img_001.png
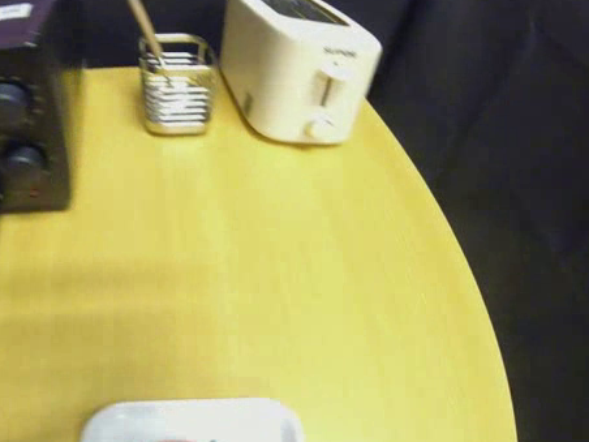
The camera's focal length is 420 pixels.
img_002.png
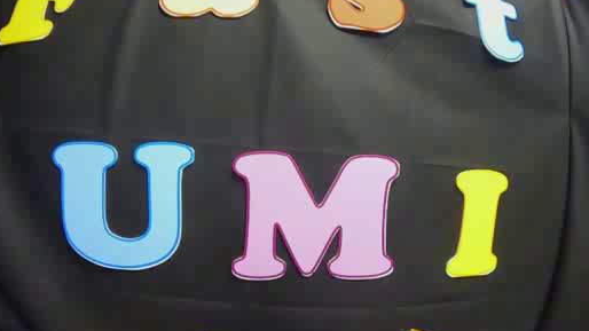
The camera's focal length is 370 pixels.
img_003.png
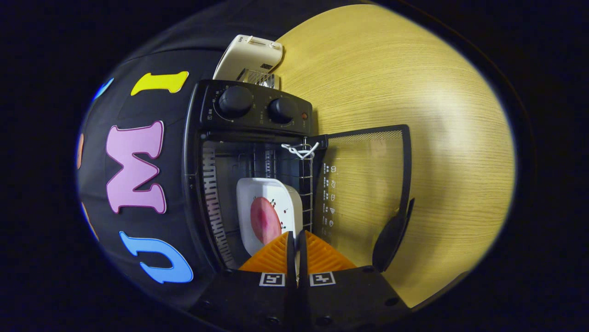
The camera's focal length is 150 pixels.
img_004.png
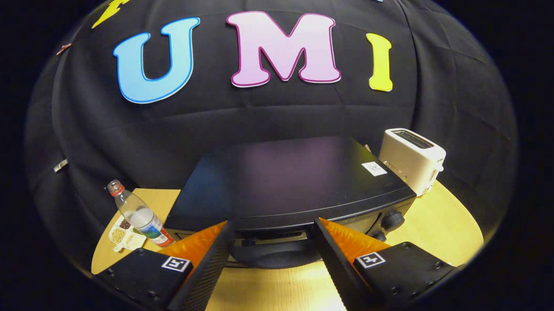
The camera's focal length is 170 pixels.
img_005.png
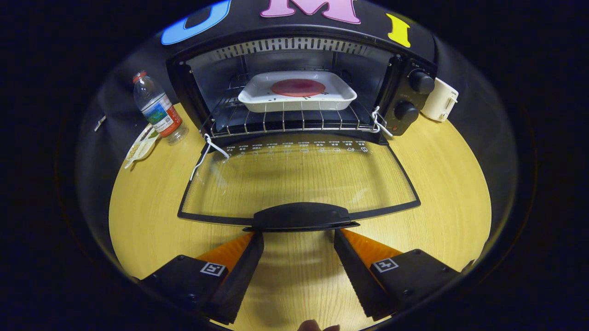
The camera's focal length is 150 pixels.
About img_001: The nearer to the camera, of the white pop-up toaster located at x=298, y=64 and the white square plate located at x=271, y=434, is the white square plate.
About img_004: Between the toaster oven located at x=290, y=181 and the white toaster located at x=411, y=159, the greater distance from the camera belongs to the white toaster.
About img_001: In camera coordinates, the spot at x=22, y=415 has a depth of 218 mm.
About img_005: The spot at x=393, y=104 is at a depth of 158 mm.
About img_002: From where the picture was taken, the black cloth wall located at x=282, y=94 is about 793 mm away.
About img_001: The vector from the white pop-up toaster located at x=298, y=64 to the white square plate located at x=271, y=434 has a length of 408 mm.
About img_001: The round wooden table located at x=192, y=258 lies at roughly 369 mm from the camera.
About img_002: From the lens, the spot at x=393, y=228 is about 806 mm away.
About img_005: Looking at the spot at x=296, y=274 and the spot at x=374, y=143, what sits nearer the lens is the spot at x=296, y=274.
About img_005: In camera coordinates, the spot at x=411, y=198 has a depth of 152 mm.
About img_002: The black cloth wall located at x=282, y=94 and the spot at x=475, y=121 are 485 mm apart.
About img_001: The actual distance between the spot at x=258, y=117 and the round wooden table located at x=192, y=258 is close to 236 mm.
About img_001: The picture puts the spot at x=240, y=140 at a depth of 532 mm.
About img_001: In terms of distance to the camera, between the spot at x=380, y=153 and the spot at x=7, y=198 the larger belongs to the spot at x=380, y=153.
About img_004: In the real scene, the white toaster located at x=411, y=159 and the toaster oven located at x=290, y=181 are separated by 426 mm, point to point.
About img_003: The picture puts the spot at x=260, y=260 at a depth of 81 mm.
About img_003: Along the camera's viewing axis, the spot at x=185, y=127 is 109 mm out.
